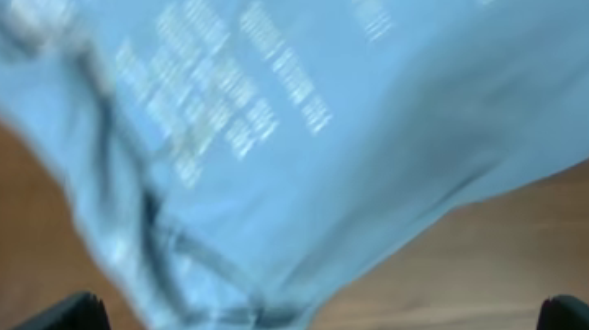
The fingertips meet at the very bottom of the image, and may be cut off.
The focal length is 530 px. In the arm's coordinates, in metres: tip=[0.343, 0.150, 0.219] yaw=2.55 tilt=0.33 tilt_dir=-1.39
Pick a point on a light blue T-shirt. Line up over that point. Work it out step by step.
Light blue T-shirt: at (305, 35)
Going straight down, the gripper lands at: (414, 116)
Error right in the image ≈ -0.066 m
Error up in the image ≈ 0.047 m
Image right, in the arm's axes = (cos(yaw), sin(yaw)) = (cos(2.55), sin(2.55)) = (-0.830, 0.558)
Image up, in the arm's axes = (-sin(yaw), cos(yaw)) = (-0.558, -0.830)
Move = error right × image right + error up × image up = -0.066 × (-0.830, 0.558) + 0.047 × (-0.558, -0.830) = (0.029, -0.076) m
Goal = tip + move = (0.343, 0.150) + (0.029, -0.076) = (0.372, 0.074) m
Distance to move = √(0.029² + (-0.076)²) = 0.081 m
Lined up before the move (within 0.02 m)? 0.081 ≥ 0.02, so no
